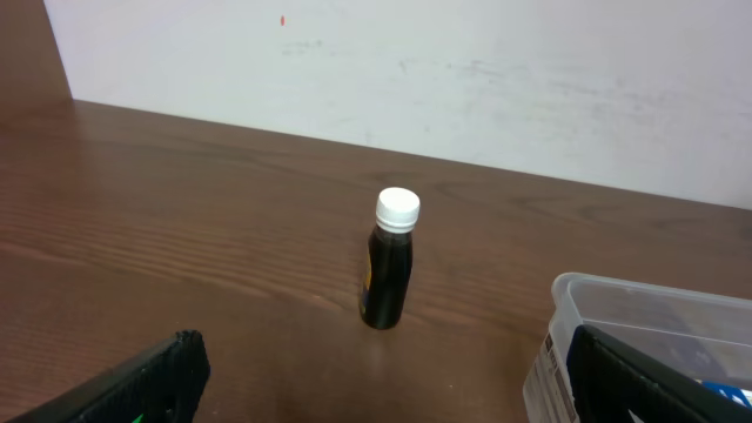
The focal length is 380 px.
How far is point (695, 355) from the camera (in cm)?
26.1
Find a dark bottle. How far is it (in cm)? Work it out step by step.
Position in the image: (388, 282)
Edges: (368, 255), (411, 261)
Size in the image = √((411 - 368)² + (261 - 255)²) = 43 px
True size ≈ 3.2 cm
Distance from the camera = focal length × true size / size in the image = 380 × 3.2 / 43 = 28.3 cm
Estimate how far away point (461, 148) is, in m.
0.61
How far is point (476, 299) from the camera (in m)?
0.35
